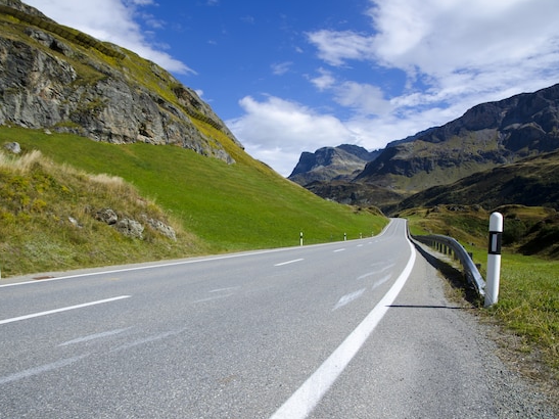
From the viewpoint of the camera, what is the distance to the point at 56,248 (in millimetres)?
11044

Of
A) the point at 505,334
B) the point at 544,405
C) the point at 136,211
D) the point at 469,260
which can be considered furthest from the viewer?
the point at 136,211

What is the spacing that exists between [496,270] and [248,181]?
47.8 metres

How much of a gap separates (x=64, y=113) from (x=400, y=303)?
42199 millimetres

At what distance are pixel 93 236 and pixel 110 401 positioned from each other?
1179cm

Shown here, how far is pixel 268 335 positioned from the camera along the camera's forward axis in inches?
166

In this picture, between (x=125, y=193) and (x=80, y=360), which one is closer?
(x=80, y=360)

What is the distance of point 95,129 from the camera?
3915cm

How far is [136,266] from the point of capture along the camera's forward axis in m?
11.3

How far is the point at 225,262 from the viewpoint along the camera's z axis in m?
12.8

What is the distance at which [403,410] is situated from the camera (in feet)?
8.49

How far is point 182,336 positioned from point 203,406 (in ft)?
5.44

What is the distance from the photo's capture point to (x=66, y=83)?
38952 millimetres

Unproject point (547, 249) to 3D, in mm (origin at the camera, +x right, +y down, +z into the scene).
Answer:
(35413, 5346, 48086)

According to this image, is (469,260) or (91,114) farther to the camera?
(91,114)

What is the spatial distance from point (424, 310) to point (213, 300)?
3.47 meters

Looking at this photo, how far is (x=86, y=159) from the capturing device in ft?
106

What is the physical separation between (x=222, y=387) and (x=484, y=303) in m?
4.74

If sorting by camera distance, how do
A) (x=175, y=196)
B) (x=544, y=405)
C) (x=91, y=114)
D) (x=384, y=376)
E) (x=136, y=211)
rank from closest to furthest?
(x=544, y=405) < (x=384, y=376) < (x=136, y=211) < (x=175, y=196) < (x=91, y=114)

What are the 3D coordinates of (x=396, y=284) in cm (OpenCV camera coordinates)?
(266, 172, 818)

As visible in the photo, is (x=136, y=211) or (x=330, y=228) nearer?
(x=136, y=211)

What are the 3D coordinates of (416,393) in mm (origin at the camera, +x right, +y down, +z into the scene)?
(1083, 1463, 2844)

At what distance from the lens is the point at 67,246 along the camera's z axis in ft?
37.9
